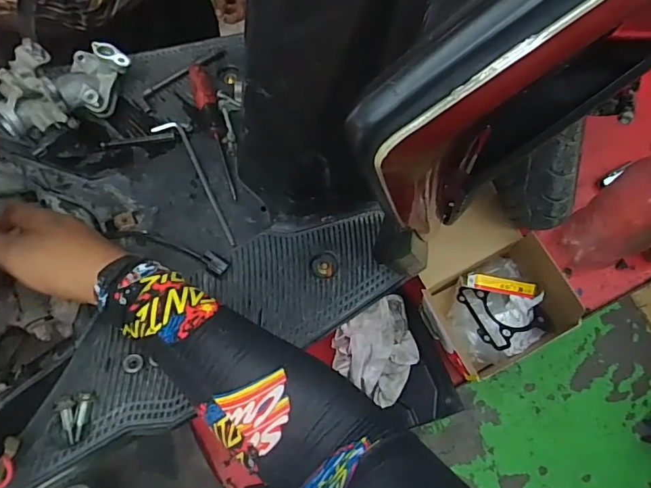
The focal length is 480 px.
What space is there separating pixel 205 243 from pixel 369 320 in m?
0.25

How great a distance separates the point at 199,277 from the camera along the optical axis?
487mm

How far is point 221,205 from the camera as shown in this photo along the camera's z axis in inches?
20.32

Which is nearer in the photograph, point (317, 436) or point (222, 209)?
point (317, 436)

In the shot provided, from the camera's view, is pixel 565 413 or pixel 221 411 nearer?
pixel 221 411

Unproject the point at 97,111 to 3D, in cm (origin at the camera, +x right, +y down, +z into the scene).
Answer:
(-24.1, -14.0, 52.3)

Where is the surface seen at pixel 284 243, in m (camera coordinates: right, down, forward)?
(-0.042, 0.000, 0.504)

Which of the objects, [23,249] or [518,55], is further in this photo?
[23,249]

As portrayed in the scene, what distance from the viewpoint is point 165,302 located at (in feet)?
1.26

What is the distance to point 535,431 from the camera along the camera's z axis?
1.29m

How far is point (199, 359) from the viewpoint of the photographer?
1.216 ft

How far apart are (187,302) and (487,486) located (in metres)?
1.15

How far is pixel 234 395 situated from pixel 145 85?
0.38m

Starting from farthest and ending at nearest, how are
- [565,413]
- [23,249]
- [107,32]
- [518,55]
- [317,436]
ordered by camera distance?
1. [565,413]
2. [107,32]
3. [23,249]
4. [317,436]
5. [518,55]

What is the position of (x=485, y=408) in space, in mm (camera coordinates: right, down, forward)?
(445, 459, 1297)

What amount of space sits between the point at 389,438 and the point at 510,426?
1131mm

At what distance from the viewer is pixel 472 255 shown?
608 mm

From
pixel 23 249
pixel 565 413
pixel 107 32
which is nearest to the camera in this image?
pixel 23 249

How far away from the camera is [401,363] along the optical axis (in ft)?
2.06

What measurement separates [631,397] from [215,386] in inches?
53.14

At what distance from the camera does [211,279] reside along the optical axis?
48.7 cm

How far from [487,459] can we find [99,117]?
1251 millimetres

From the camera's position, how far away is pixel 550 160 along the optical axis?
1.407 ft
